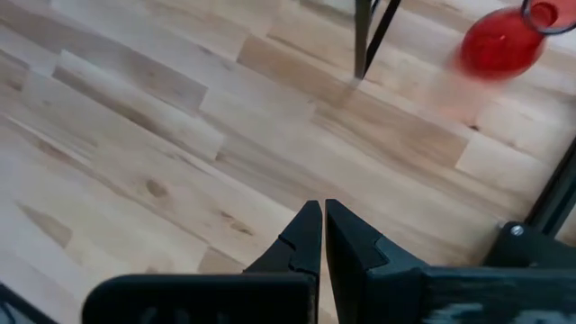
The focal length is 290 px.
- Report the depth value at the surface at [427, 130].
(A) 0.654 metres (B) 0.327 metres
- (B)
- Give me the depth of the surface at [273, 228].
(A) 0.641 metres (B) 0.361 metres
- (B)
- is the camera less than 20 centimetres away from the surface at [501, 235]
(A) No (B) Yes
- (A)
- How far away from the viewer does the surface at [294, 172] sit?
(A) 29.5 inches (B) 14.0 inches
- (B)
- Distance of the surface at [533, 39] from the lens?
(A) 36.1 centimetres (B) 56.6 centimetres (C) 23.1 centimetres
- (C)
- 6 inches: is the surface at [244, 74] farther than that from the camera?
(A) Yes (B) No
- (A)
